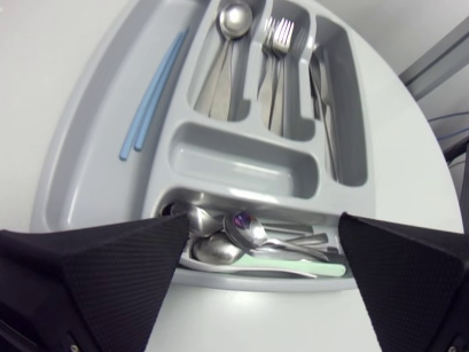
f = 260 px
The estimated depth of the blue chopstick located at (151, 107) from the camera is 224 mm.
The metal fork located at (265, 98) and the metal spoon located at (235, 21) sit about 119 mm from each other.
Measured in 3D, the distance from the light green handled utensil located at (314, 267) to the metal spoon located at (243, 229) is 80 mm.
